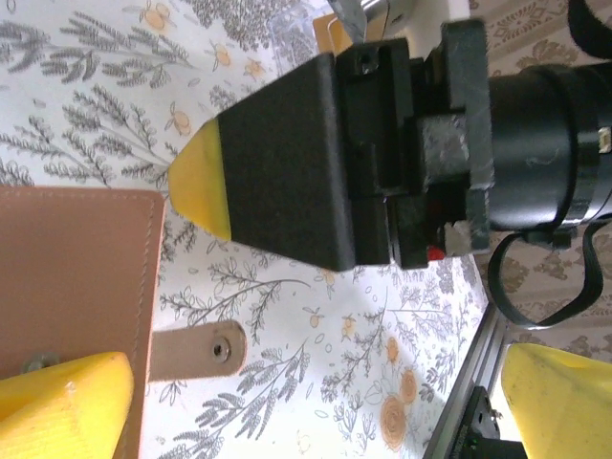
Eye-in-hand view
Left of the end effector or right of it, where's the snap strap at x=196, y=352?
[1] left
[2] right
1
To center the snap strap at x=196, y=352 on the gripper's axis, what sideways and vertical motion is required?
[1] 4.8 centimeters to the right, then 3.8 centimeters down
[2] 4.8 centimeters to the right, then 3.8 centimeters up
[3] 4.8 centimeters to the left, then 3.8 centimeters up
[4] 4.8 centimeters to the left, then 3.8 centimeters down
4
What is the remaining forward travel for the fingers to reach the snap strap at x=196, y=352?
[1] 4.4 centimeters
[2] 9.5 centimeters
1
